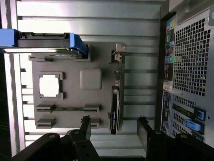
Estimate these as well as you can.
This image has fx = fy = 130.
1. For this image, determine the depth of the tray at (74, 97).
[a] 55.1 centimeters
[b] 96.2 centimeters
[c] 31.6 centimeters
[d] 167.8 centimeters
[c]
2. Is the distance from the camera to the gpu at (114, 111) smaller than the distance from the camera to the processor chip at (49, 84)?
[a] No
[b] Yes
[b]
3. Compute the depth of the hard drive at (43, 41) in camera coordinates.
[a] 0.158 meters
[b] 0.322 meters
[a]
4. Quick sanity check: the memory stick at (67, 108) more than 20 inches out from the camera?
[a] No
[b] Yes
[a]
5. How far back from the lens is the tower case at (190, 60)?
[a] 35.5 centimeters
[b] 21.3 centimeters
[b]
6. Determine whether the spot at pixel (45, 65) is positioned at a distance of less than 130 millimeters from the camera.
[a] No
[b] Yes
[a]
